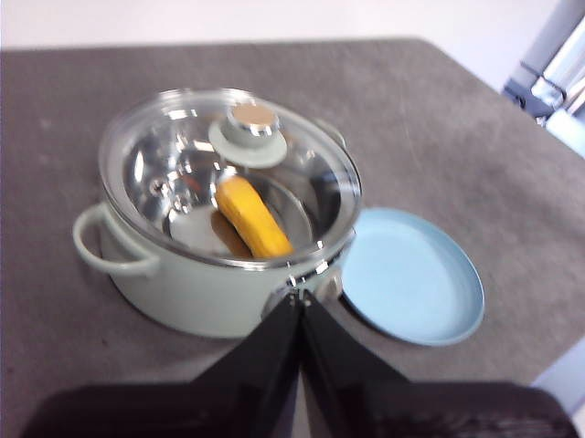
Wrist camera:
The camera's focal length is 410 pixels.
### Would the horizontal pixel coordinate of the centre be smaller than that of the lid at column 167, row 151?
no

### Facing the same way as the lens, would the lid be off to your right or left?
left

